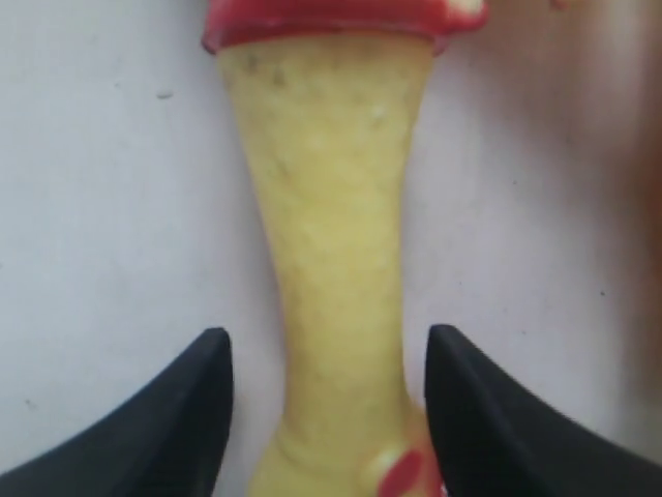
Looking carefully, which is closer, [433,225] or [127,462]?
[127,462]

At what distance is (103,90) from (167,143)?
20mm

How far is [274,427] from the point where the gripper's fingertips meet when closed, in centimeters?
4.0

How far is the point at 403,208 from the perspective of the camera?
14.6 centimetres

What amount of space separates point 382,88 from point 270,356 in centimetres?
8.5

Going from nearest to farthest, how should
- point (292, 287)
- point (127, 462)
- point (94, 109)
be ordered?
point (127, 462) → point (292, 287) → point (94, 109)

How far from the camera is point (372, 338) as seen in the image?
10.5 cm

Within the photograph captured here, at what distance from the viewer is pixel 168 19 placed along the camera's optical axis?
0.134 meters

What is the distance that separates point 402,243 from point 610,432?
8.9 cm

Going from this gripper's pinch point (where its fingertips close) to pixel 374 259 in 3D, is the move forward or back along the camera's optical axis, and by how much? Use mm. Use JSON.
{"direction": "back", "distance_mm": 18}

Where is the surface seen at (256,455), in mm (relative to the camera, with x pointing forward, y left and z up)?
(146, 21, -65)

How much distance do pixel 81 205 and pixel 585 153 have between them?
142mm

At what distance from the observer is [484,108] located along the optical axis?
146mm

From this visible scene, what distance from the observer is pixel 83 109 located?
0.134m

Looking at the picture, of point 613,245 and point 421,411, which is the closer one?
point 421,411

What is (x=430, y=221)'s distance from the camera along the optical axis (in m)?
0.147

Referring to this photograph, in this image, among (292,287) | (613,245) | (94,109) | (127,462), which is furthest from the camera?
(613,245)

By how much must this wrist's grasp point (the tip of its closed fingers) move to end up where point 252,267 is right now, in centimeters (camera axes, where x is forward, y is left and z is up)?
(2.2, 2.1, 2.0)

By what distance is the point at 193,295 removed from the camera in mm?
141

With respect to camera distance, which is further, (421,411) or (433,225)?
(433,225)

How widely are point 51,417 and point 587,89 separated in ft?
0.575

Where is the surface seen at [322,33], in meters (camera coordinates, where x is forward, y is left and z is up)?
(0.087, 0.001, 0.033)

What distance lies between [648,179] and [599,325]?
0.046m

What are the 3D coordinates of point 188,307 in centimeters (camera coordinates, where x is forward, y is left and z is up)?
(14.1, 3.9, -2.2)

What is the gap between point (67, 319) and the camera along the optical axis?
0.449ft

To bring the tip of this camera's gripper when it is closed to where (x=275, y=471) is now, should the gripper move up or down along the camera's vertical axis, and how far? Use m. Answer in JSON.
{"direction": "down", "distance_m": 0.023}

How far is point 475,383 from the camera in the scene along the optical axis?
89 mm
